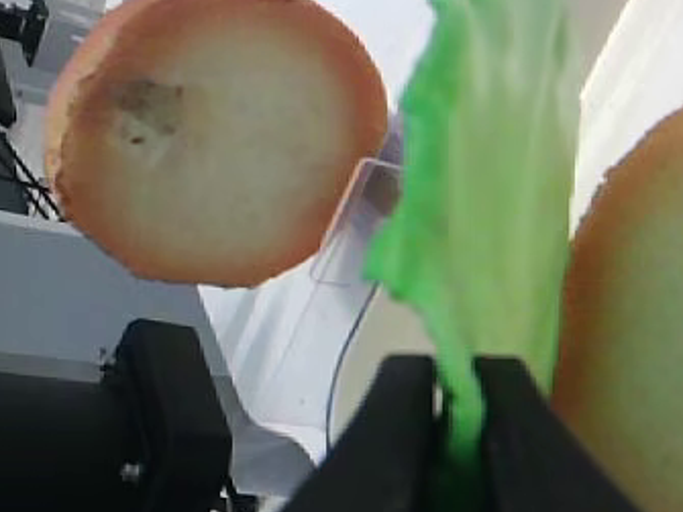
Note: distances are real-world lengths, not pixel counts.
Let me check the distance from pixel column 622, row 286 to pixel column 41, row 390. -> The estimated distance from pixel column 41, row 390 to pixel column 622, row 286 is 324 mm.
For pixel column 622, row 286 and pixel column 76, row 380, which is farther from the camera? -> Between pixel column 622, row 286 and pixel column 76, row 380, the more distant from the lens is pixel column 76, row 380.
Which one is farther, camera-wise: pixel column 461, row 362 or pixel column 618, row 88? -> Of pixel column 461, row 362 and pixel column 618, row 88, the one farther from the camera is pixel column 618, row 88.
